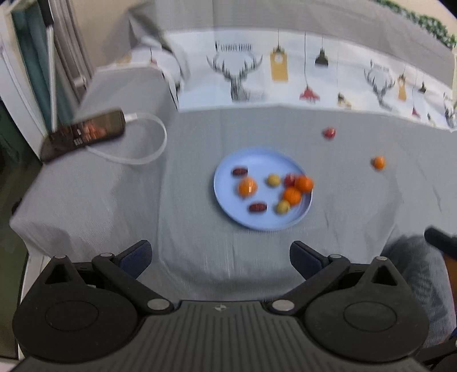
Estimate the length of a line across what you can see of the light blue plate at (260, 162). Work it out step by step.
Physical size ~ 20.0 cm
Opposite edges: (215, 171), (308, 208)
Size in pixels = sqrt((308 - 215)**2 + (208 - 171)**2) = 100 px
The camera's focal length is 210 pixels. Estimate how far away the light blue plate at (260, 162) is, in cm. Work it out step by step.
Depth = focal length * physical size / size in pixels = 210 * 20.0 / 100 = 42.0 cm
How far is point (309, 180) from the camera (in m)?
0.39
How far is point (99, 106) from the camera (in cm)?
34.7
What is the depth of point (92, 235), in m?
0.22
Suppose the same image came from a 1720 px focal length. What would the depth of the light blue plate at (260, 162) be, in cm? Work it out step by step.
Depth = focal length * physical size / size in pixels = 1720 * 20.0 / 100 = 344.0 cm
